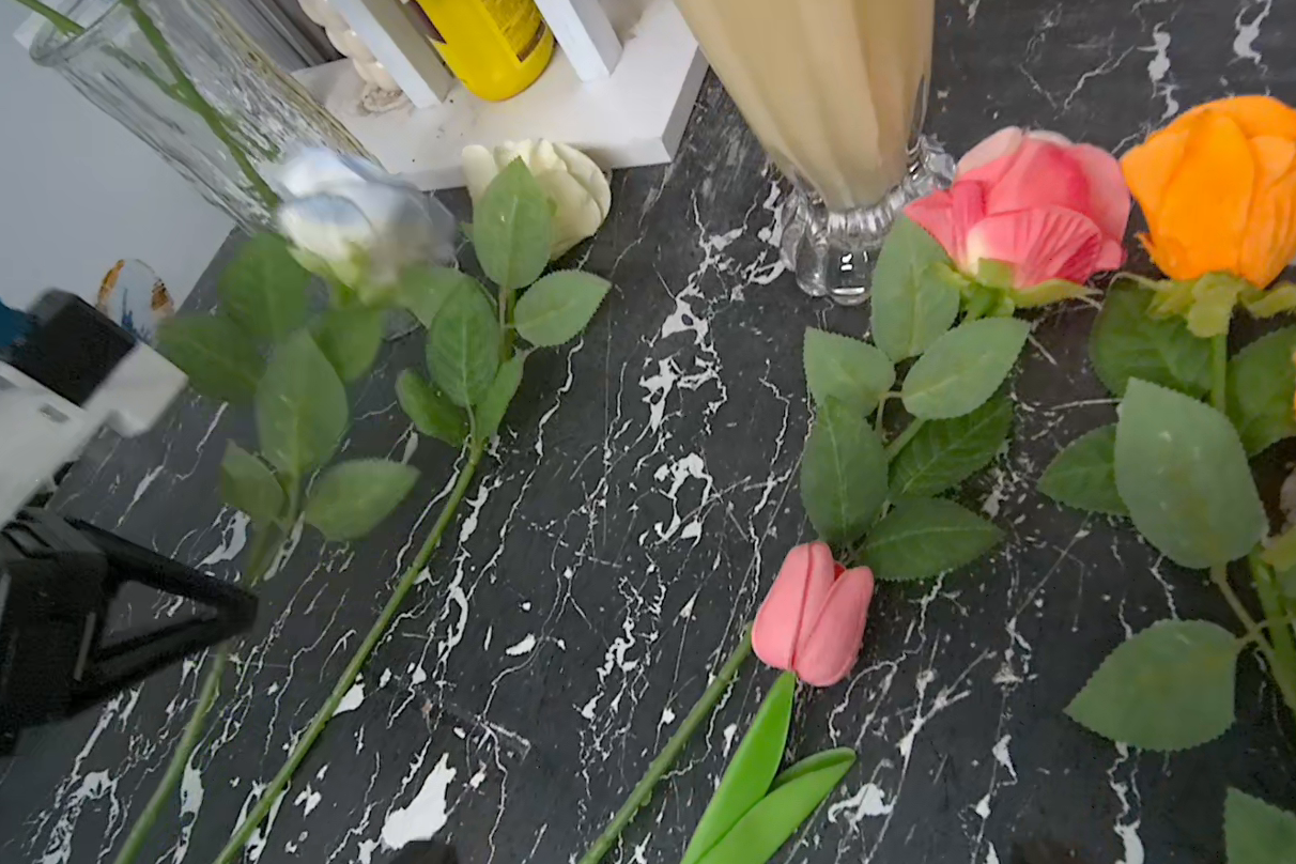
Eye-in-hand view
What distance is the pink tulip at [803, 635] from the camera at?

Around 24.3 centimetres.

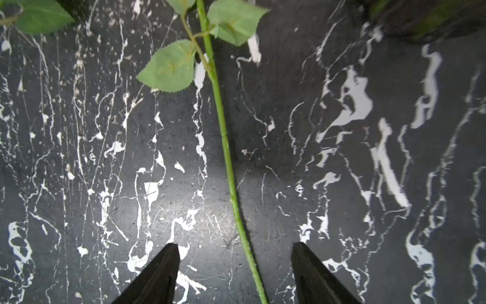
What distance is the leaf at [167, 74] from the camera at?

Around 13.9 centimetres.

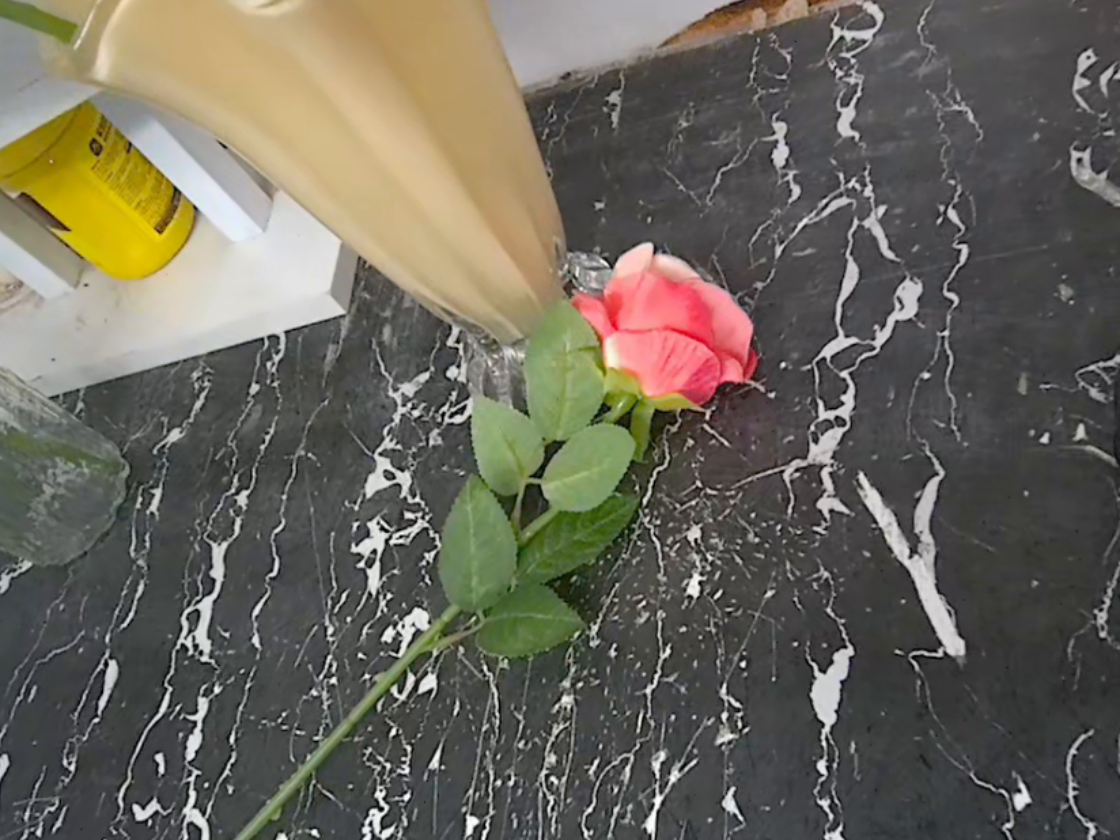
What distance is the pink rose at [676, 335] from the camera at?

Around 37.2 centimetres.

